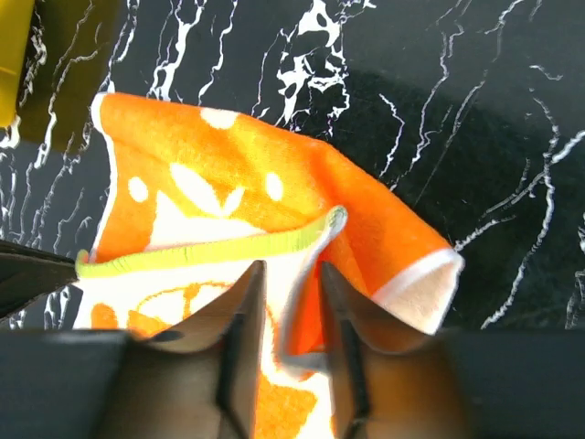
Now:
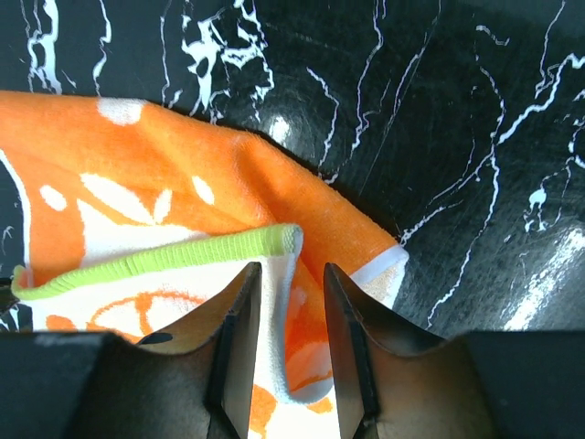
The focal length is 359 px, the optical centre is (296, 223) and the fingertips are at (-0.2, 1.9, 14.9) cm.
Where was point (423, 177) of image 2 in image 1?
[477, 191]
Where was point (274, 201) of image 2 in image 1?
[337, 196]
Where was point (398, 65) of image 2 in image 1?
[460, 94]
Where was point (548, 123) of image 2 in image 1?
out of view
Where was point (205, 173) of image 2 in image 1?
[280, 167]
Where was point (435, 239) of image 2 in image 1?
[487, 252]
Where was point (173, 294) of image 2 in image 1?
[222, 284]
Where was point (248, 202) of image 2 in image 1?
[314, 193]
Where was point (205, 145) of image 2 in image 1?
[285, 145]
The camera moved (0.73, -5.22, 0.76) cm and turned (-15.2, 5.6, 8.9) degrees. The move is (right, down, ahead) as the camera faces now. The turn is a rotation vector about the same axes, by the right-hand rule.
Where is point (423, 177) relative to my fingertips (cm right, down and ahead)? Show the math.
In image 1: (477, 191)
Lens distortion: small
With the camera's turn undone = (477, 191) rotated by (15.2, -5.6, -8.9) degrees = (431, 68)
Parallax in y = 68 - 177 = -109 px
Pixels from centre = 68 - 223 = -155 px
Depth = (focal length × move down - pixels from centre × move ahead) / parallax = (359 × (-5.22) - (-155) × 0.76) / (-109) = (-1873.98 - (-117.8)) / (-109) = -1756.18 / (-109) = 16.1 cm
Right of the camera = (x - centre x) × depth / focal length = (423 - 296) × 16.1 / 359 = 5.7 cm
Down from the camera = (y - centre y) × depth / focal length = (177 - 223) × 16.1 / 359 = -2.1 cm
From the fingertips = (right, down, depth) - fingertips = (5.7, -2.1, 16.1) - (-0.2, 1.9, 14.9) = (5.9, -4.0, 1.2) cm
If I closed now, would that point be between the fingertips? no
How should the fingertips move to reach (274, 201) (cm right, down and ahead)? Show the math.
In image 1: (337, 196)
Lens distortion: small
With the camera's turn undone = (337, 196) rotated by (15.2, -5.6, -8.9) degrees = (290, 93)
Parallax in y = 93 - 201 = -108 px
Pixels from centre = 93 - 223 = -130 px
Depth = (focal length × move down - pixels from centre × move ahead) / parallax = (359 × (-5.22) - (-130) × 0.76) / (-108) = (-1873.98 - (-98.8)) / (-108) = -1775.18 / (-108) = 16.4 cm
Right of the camera = (x - centre x) × depth / focal length = (274 - 296) × 16.4 / 359 = -1.0 cm
Down from the camera = (y - centre y) × depth / focal length = (201 - 223) × 16.4 / 359 = -1.0 cm
From the fingertips = (right, down, depth) - fingertips = (-1.0, -1.0, 16.4) - (-0.2, 1.9, 14.9) = (-0.8, -2.9, 1.5) cm
If I closed now, would that point be between the fingertips? no
